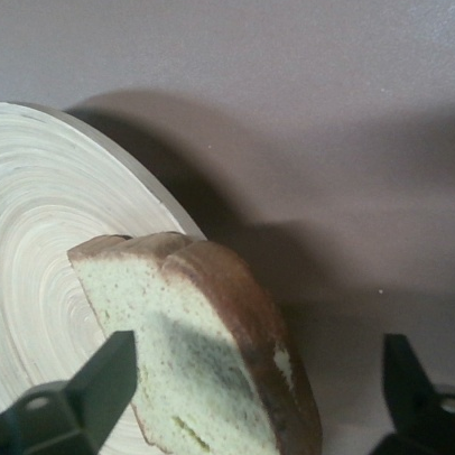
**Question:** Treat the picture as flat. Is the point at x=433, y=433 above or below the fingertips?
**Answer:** Below.

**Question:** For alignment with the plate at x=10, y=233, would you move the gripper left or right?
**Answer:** Left.

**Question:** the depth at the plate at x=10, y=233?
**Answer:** 27.7 cm.

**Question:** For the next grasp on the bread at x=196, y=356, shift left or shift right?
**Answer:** Left.

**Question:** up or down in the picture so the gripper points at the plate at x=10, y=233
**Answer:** Up.

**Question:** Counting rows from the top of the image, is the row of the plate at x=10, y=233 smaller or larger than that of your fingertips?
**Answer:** Smaller.

